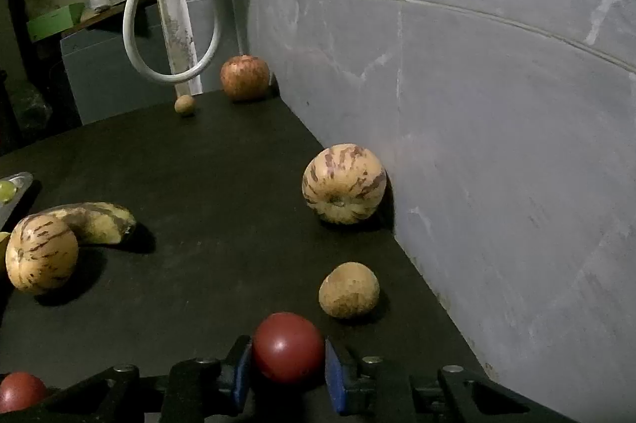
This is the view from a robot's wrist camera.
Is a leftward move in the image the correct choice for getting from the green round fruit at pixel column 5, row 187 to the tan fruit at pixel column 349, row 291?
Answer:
no
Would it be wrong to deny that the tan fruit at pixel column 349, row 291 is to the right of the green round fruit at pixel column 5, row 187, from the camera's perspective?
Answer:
yes
